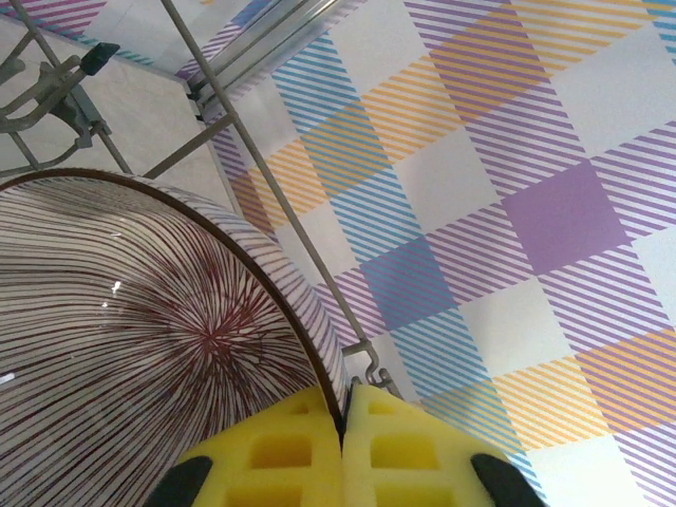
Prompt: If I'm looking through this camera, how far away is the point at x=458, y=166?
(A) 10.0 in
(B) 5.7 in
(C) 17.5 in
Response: C

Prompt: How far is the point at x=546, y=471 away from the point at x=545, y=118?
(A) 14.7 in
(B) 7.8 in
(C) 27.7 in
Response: A

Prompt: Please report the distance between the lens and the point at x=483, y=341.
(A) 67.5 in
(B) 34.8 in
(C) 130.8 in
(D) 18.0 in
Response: D

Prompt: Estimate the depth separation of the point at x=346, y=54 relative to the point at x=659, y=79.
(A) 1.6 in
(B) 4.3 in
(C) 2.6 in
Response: B

